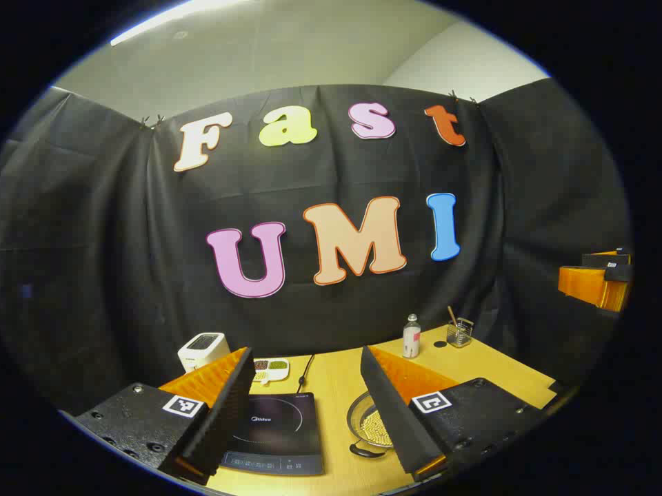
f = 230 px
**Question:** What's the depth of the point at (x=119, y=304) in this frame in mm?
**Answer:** 507mm

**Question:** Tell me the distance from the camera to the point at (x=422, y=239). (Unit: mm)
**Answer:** 784mm

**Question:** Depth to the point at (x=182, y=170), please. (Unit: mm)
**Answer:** 716mm

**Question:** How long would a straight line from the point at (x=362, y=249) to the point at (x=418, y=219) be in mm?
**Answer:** 255mm

